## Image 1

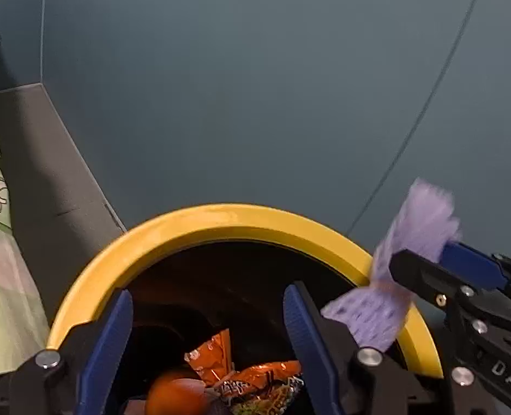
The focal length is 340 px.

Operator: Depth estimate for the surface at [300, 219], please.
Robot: 10.8 inches.
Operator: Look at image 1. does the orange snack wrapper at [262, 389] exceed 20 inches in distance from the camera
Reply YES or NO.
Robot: NO.
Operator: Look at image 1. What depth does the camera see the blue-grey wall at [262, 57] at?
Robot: 15.1 inches.
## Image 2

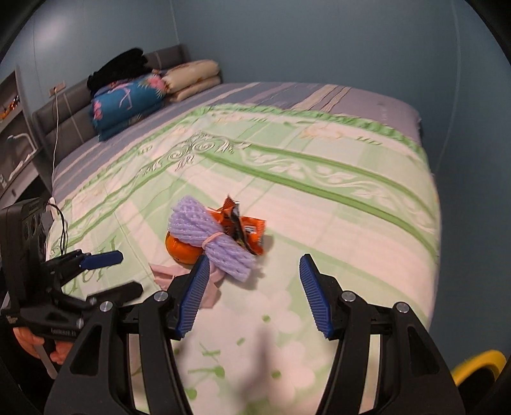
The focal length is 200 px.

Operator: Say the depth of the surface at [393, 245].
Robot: 8.2 inches.
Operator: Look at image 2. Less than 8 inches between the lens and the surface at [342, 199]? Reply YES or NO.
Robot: NO.
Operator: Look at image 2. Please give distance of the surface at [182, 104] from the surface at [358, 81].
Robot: 52.0 inches.
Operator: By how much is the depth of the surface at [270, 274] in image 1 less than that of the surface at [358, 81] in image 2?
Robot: 29.5 inches.
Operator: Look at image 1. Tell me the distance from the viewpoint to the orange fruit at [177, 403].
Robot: 11.4 inches.
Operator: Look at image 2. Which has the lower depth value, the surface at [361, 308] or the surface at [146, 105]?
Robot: The surface at [361, 308].
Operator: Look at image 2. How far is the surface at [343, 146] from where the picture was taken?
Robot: 15.5 inches.
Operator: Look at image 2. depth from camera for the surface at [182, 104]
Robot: 51.5 inches.
